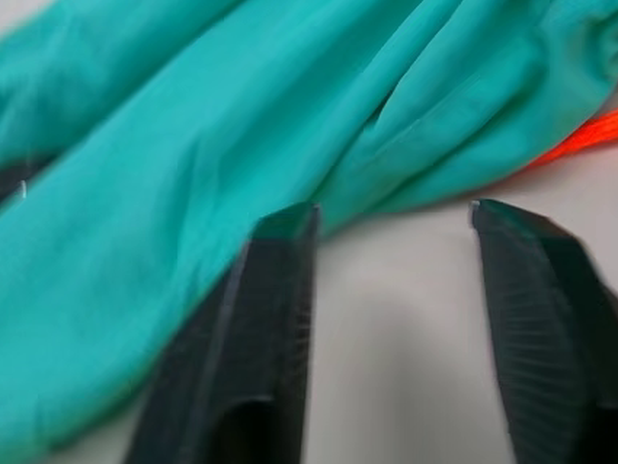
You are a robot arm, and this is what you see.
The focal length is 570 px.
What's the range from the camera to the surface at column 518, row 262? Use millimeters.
76 millimeters.
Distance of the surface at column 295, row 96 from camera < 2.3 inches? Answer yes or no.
no
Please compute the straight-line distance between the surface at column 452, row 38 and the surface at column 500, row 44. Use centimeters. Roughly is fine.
About 1 centimeter, straight-line.
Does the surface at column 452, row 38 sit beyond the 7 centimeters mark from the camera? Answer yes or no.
yes
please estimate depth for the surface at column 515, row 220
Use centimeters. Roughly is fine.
It's about 8 centimeters away.
